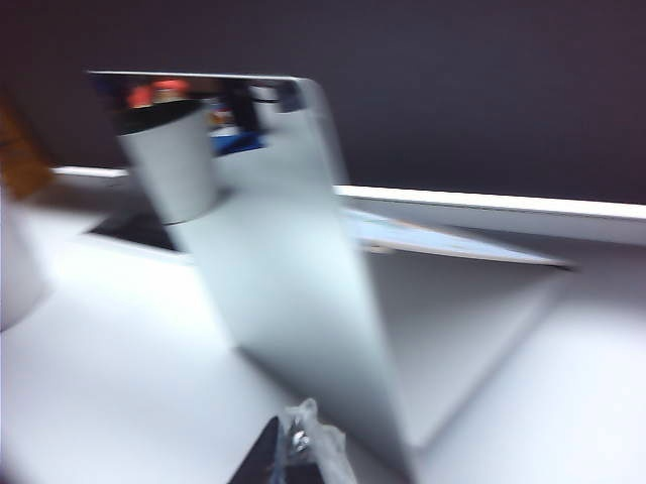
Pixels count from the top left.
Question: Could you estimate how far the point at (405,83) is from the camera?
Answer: 15.8in

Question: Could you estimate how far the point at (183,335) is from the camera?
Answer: 17.1in

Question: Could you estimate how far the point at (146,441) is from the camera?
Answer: 13.6in

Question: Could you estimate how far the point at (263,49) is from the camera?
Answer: 18.0in

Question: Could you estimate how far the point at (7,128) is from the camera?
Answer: 27.8in

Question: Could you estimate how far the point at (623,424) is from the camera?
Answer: 10.5in

